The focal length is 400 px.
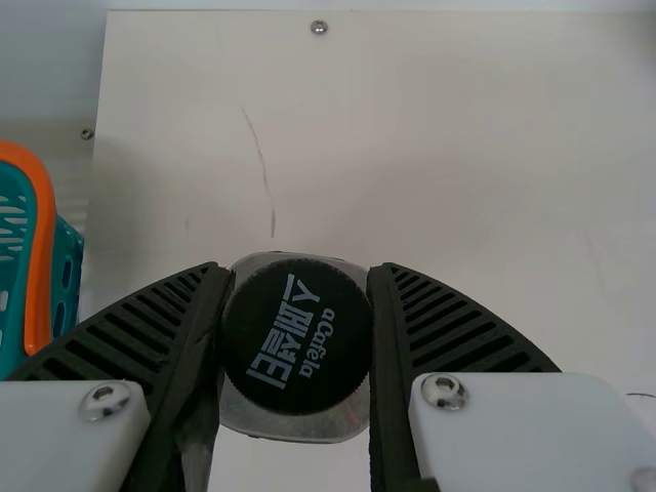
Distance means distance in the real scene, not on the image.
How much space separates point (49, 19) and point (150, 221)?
204 millimetres

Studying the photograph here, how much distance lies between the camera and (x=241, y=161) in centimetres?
28.6

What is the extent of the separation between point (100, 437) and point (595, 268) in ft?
1.050

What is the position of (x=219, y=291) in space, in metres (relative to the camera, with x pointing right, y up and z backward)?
(-0.029, -0.014, -0.109)

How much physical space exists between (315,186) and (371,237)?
54mm

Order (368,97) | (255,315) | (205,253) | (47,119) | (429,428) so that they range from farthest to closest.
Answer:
(47,119), (368,97), (205,253), (255,315), (429,428)

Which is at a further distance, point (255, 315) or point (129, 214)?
point (129, 214)

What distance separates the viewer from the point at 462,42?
33.1cm

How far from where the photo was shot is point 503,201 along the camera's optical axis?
0.294 m

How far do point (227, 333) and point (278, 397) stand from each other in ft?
0.063

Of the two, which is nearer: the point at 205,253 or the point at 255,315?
the point at 255,315

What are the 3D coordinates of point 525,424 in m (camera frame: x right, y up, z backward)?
(0.030, -0.029, -0.061)

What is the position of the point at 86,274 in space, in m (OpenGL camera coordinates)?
(-0.156, -0.022, -0.257)

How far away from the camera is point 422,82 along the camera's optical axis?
1.040 ft

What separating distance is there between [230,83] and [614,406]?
0.305 meters

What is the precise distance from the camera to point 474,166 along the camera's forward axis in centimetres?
30.0

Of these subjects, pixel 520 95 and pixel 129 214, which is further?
pixel 520 95

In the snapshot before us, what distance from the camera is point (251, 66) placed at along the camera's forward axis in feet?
1.012

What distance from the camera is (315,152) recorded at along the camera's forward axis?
29.3cm

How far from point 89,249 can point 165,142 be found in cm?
8.9

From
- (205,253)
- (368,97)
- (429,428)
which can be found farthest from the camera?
(368,97)

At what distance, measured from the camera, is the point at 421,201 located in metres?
0.289

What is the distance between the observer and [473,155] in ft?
0.993
